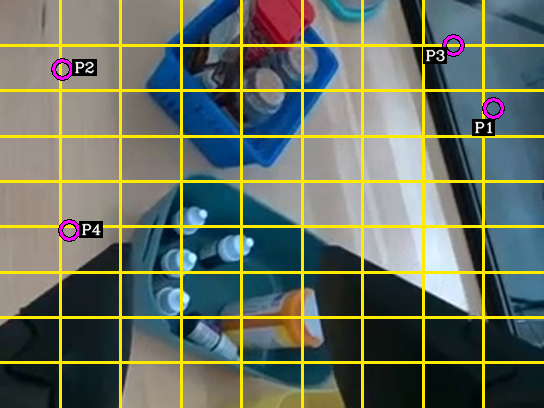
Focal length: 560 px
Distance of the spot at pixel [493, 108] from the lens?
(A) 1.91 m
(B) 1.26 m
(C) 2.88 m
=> (C) 2.88 m
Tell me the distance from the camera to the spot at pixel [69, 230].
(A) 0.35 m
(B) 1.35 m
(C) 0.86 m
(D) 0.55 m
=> (A) 0.35 m
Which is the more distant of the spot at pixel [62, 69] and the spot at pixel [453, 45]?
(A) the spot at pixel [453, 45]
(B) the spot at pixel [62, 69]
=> (A) the spot at pixel [453, 45]
